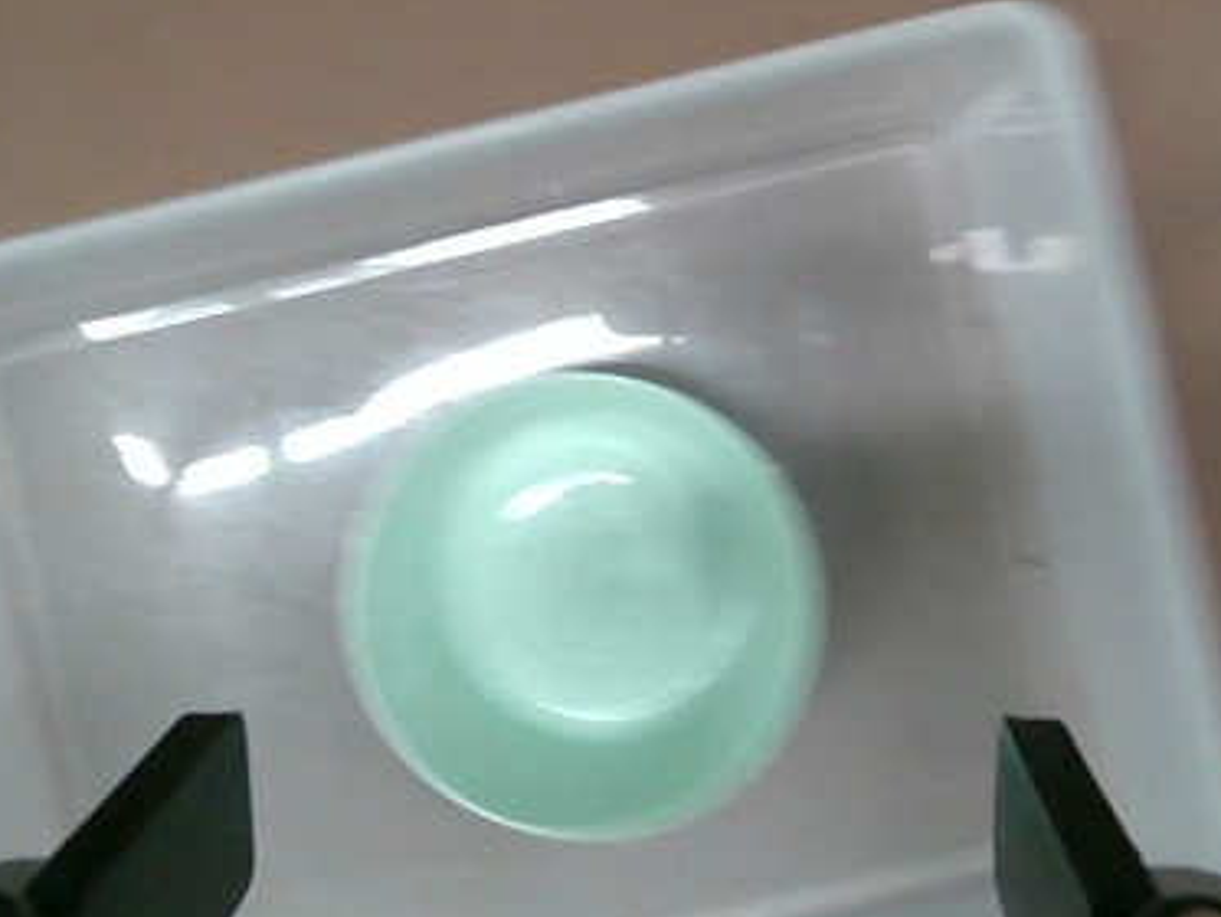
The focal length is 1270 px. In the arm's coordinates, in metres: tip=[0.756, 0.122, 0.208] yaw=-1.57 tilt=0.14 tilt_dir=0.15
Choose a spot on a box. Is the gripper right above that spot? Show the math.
Box: at (1104, 270)
Going straight down, the gripper lands at: (687, 562)
Offset right in the image ≈ 0.096 m
Offset up in the image ≈ 0.075 m
Image right, in the arm's axes = (cos(yaw), sin(yaw)) = (cos(-1.57), sin(-1.57)) = (0.001, -1.000)
Image up, in the arm's axes = (-sin(yaw), cos(yaw)) = (1.000, 0.001)
Move = offset right × image right + offset up × image up = 0.096 × (0.001, -1.000) + 0.075 × (1.000, 0.001) = (0.075, -0.096) m
New position = tip + move = (0.756, 0.122) + (0.075, -0.096) = (0.831, 0.026) m
Distance to move = √(0.075² + (-0.096)²) = 0.122 m
Lined up (within 0.02 m)? 0.122 ≥ 0.02, so no
